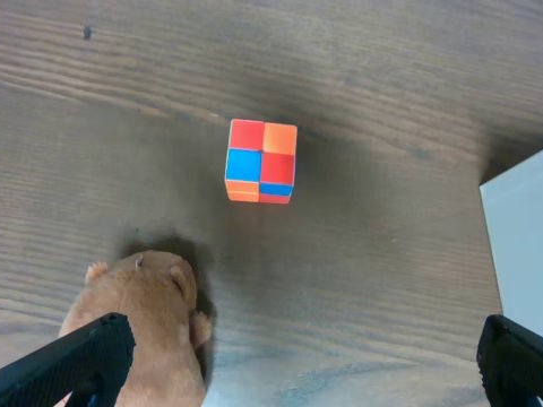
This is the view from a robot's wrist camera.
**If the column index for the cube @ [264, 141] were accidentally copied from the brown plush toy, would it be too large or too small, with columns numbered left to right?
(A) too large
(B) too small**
B

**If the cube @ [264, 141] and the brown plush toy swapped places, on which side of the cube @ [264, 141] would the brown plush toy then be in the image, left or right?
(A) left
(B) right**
B

